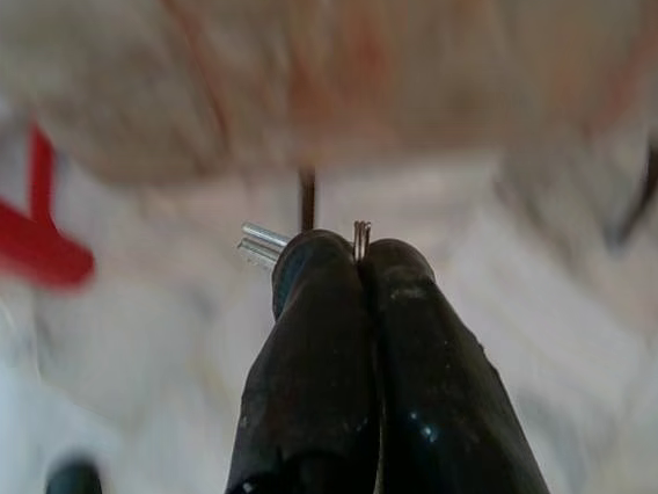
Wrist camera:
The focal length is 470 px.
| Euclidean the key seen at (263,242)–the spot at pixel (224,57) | 251 mm |
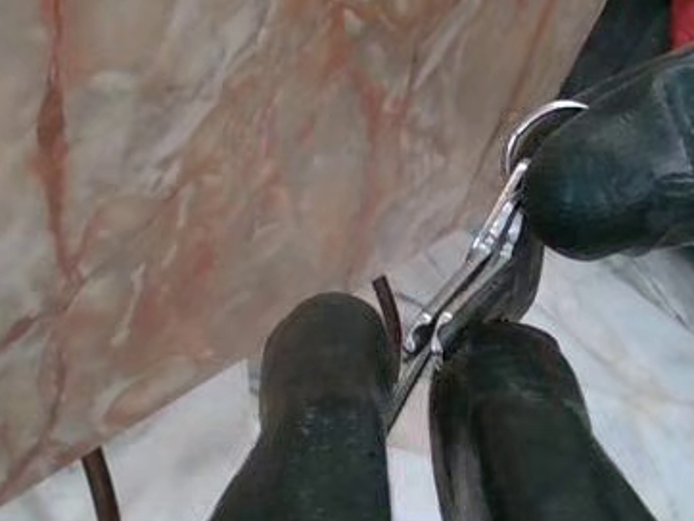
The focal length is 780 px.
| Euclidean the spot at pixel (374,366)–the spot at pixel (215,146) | 453 mm |
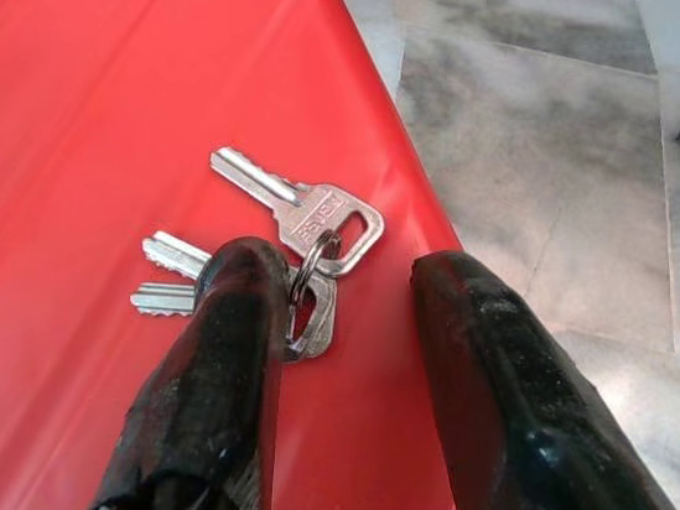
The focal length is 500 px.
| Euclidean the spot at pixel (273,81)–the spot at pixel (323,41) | 20 mm |
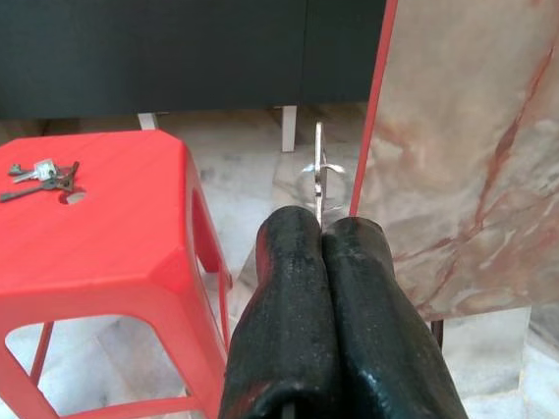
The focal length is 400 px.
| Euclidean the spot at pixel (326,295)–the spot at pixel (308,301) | 5 mm |
